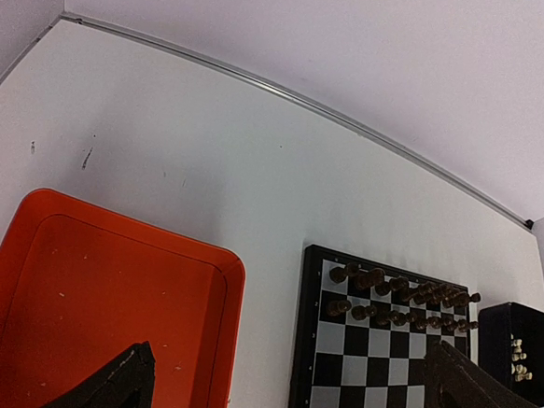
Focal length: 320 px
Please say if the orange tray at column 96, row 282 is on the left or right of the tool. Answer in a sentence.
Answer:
To grasp the orange tray, the jaws have to slide left.
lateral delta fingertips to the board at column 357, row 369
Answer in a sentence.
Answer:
The sideways correction needed to align the end effector with the board is 69 mm right.
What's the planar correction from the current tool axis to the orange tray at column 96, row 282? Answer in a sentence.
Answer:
To line the gripper up with the orange tray at column 96, row 282 in its own frame, it should move 162 mm left and 71 mm down.
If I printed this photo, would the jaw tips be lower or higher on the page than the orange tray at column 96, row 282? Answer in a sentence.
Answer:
In the photo, the jaw tips appear lower than the orange tray at column 96, row 282.
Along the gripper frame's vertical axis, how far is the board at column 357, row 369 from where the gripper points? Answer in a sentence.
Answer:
In the tool frame, the vertical correction needed to align with the board at column 357, row 369 is 188 mm down.
